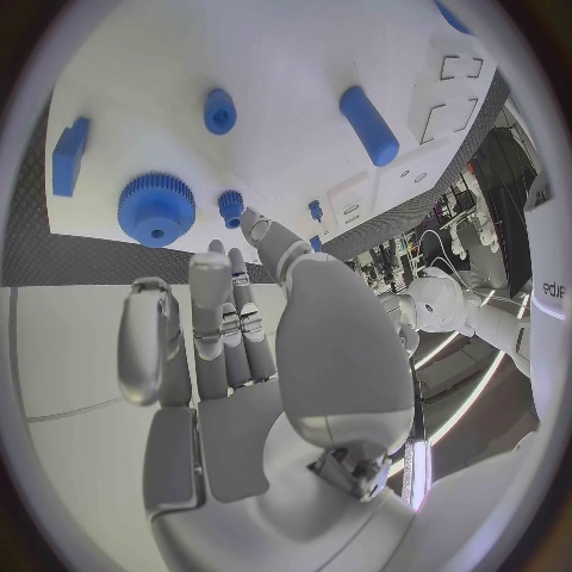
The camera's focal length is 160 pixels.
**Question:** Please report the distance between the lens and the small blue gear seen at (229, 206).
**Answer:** 12.4 centimeters.

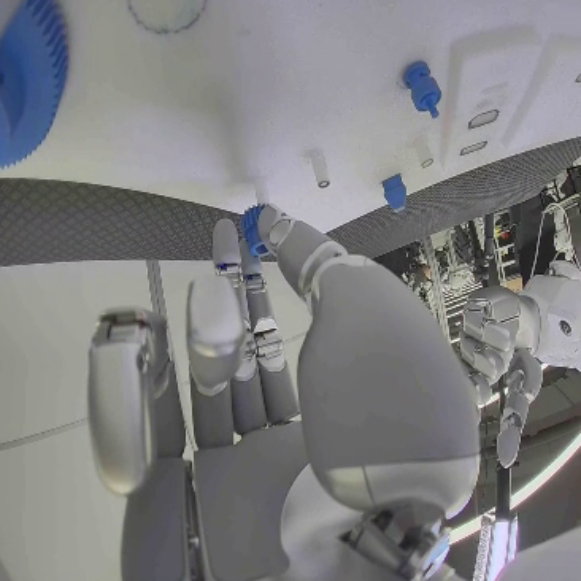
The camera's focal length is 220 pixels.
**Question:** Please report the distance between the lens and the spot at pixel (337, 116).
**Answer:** 9.9 centimeters.

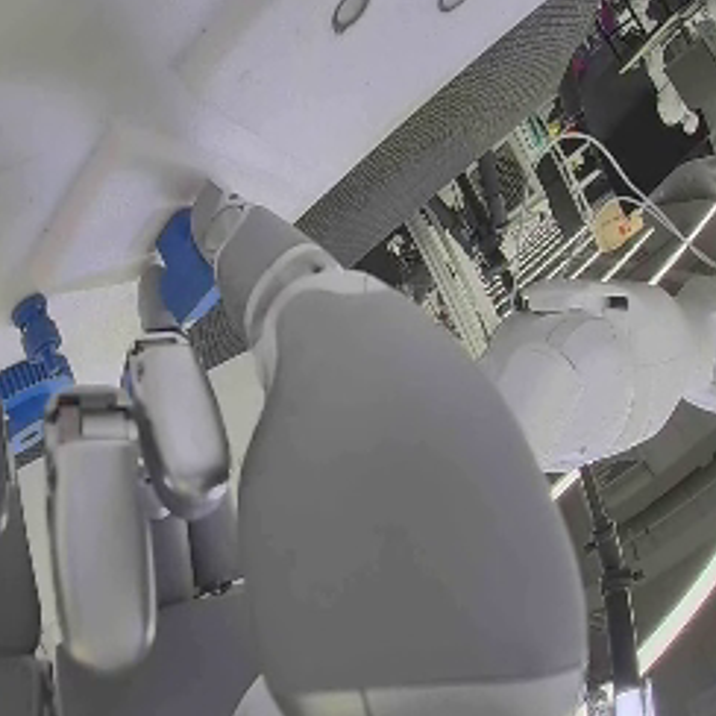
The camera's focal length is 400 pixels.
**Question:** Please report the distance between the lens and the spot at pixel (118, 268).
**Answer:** 12.9 centimeters.

